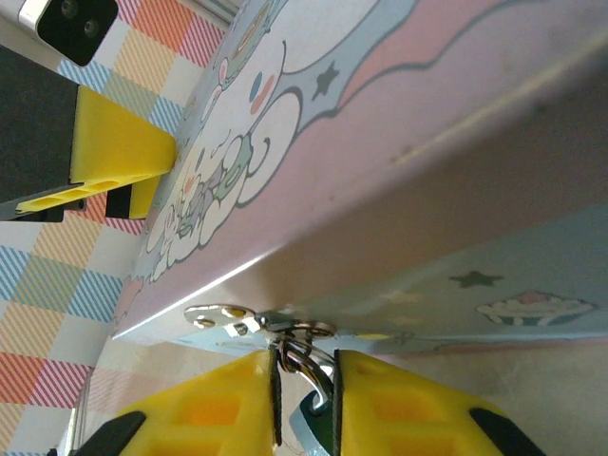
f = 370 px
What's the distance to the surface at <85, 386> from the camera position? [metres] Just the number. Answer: 0.666
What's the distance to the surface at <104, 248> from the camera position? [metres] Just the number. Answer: 0.689
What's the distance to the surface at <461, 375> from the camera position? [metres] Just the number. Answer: 0.099
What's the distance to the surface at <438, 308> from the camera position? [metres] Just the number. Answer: 0.071
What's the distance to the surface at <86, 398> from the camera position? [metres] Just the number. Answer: 0.611
